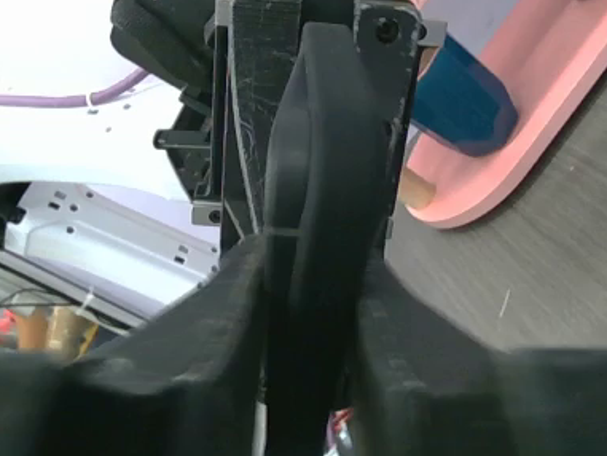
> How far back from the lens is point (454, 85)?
Roughly 50.4 cm.
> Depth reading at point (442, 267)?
Roughly 58.4 cm.
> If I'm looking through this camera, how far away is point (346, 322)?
Roughly 10.9 cm.
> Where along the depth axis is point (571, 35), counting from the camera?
Roughly 54.4 cm.
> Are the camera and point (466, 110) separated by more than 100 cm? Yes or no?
No.
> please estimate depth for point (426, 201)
Roughly 60.3 cm.
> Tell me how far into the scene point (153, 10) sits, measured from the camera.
Roughly 26.8 cm.
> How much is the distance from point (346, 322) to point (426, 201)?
Roughly 50.8 cm.
